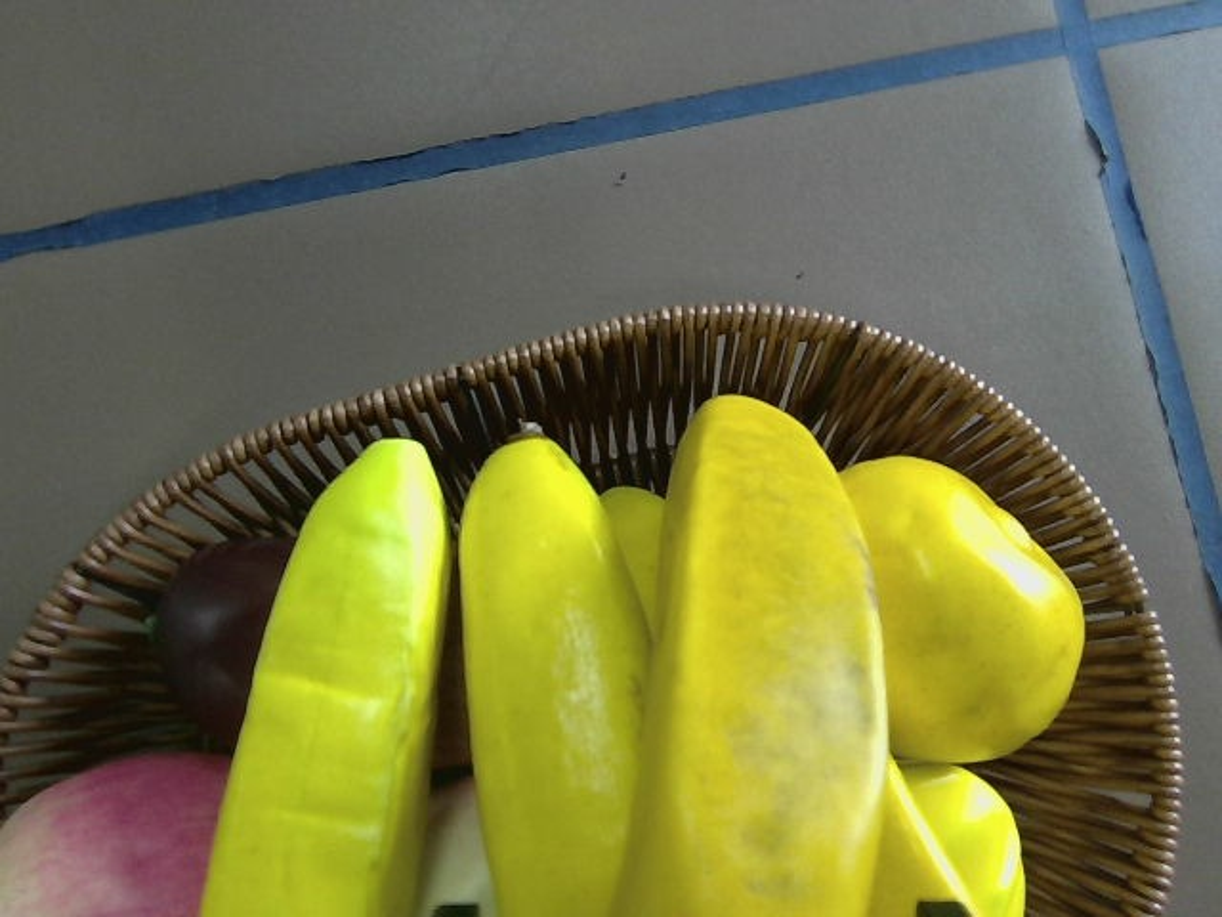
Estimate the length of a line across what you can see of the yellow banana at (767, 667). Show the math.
Actual size ≈ 3.8 cm
Edge pixels: (656, 653), (883, 682)
Size in pixels = sqrt((883 - 656)^2 + (682 - 653)^2) = 229 px
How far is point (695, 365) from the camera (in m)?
0.246
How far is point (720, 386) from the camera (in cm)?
25.3
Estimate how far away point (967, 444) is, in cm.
24.4
